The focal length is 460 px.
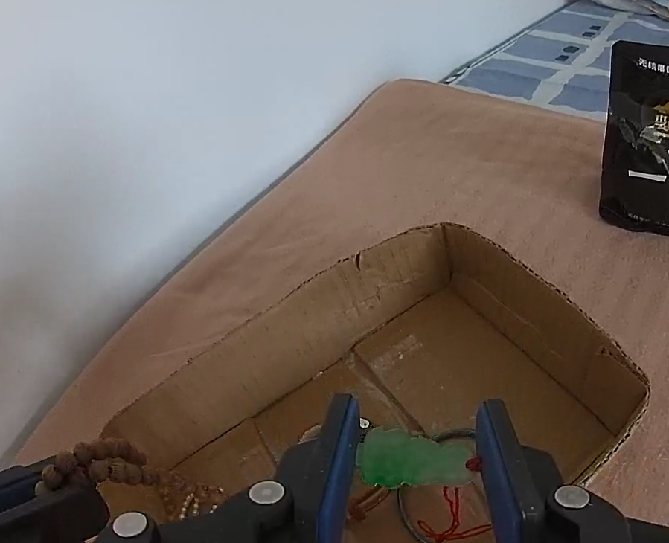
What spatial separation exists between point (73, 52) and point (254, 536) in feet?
1.187

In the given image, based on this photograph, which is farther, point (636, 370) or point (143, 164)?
point (143, 164)

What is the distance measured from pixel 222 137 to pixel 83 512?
37.2 cm

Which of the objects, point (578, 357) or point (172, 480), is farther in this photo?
point (172, 480)

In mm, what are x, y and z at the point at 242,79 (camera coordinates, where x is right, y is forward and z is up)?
(-94, 410, 183)

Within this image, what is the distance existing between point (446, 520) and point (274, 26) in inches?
17.30

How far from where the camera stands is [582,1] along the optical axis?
80.9cm

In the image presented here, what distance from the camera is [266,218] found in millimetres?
431

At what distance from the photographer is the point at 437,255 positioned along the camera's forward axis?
0.289m

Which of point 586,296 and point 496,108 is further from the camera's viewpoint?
point 496,108

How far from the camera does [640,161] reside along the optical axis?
271mm

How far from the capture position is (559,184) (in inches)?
14.36

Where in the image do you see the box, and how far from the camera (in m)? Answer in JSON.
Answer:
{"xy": [557, 308], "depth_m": 0.215}

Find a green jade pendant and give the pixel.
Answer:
(408, 460)

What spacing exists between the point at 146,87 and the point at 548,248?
0.354 meters

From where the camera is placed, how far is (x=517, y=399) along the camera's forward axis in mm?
240

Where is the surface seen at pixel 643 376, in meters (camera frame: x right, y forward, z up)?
(0.136, 0.166, -0.047)

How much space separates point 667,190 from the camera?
270 mm

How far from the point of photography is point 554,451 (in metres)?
0.212
